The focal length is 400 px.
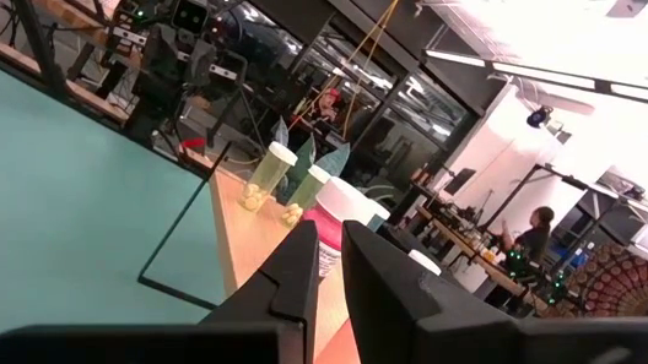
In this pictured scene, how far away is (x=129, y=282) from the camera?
39.2 centimetres

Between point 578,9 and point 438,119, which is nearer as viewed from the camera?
point 578,9

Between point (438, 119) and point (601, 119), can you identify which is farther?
point (438, 119)

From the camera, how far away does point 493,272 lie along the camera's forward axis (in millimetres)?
3059

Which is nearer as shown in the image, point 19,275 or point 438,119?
point 19,275

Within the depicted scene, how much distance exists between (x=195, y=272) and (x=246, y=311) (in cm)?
45.8

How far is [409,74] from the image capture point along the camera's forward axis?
14.373 feet

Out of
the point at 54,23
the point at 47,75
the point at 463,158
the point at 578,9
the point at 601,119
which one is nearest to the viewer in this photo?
the point at 47,75

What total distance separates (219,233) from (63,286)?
0.541 ft

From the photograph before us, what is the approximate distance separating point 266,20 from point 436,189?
99.95 inches

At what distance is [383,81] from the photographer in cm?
434.6

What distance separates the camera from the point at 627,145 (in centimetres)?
367.5

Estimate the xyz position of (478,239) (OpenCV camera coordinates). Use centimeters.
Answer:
(131.5, 49.4, 353.3)

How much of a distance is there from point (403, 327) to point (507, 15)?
13.518ft

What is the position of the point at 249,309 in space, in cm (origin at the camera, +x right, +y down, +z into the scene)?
(-1.2, 2.0, 6.2)

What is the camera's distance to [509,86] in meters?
4.504

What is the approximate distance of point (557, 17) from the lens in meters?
3.197

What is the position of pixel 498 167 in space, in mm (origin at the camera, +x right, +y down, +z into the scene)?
(1797, -153, 4247)

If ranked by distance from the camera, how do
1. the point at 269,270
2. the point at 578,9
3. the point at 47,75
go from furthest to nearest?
the point at 578,9, the point at 47,75, the point at 269,270

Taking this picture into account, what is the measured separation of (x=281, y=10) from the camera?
3.880 m

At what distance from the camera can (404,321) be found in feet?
0.217

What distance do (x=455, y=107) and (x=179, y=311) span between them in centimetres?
461.5

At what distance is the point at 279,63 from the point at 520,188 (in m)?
2.707
